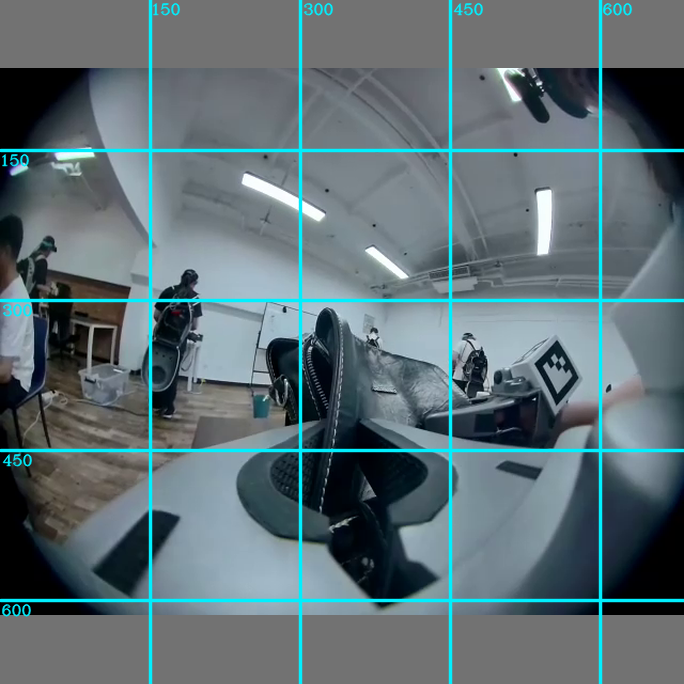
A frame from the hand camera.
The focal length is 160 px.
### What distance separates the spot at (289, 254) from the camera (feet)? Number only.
10.6

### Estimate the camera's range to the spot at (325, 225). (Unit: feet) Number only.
9.1

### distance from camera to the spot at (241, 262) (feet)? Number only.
8.7

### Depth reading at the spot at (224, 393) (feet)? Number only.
7.5

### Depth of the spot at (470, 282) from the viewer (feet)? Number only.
9.1

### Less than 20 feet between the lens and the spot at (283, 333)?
yep

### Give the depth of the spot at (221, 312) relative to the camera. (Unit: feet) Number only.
8.4

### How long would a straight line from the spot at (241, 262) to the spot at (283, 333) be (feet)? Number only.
5.4

